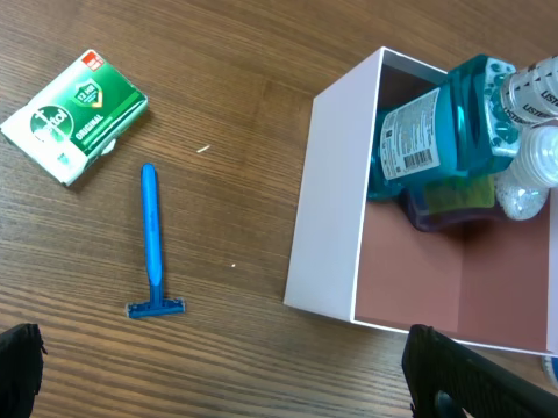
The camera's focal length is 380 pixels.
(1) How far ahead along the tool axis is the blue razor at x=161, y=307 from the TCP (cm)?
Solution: 14.6
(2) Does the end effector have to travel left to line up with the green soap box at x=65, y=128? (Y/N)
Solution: Y
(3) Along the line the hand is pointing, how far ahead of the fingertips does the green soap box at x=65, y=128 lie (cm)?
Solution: 18.2
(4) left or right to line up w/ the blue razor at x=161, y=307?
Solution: left
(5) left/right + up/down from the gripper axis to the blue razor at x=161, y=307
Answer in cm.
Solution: left: 4.6 / down: 11.4
